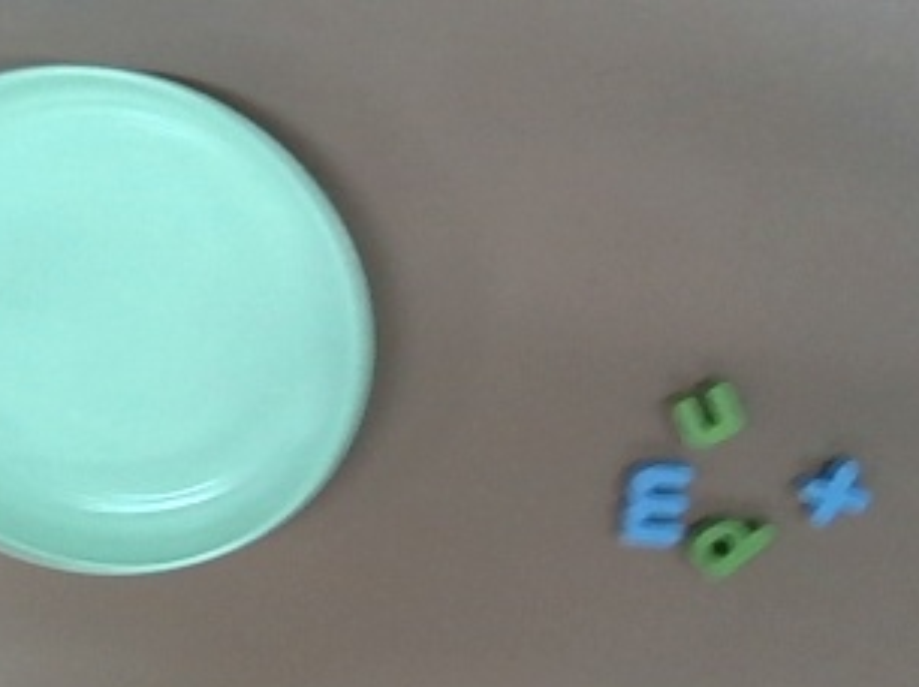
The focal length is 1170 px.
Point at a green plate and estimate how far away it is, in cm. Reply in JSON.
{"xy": [97, 329], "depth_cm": 45.9}
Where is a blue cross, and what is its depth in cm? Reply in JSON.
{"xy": [833, 489], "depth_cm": 49.7}
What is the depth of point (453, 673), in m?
0.531
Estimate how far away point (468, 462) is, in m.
0.492
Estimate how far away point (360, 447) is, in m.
0.486
